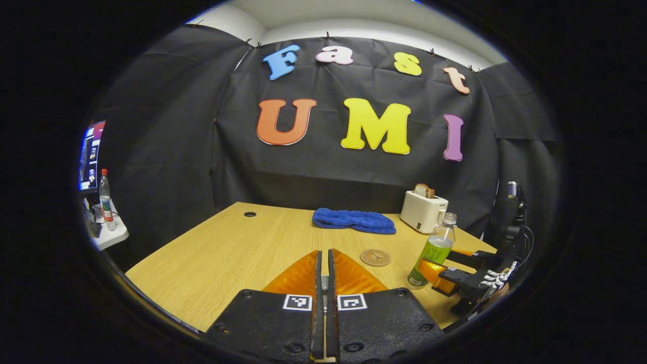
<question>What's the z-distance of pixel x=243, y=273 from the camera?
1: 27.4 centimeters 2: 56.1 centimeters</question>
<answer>1: 27.4 centimeters</answer>
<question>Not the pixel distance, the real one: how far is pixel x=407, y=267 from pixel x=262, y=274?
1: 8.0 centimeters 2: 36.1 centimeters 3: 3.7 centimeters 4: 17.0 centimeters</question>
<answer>2: 36.1 centimeters</answer>
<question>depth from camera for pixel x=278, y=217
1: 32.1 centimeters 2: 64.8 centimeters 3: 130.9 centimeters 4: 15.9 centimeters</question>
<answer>2: 64.8 centimeters</answer>
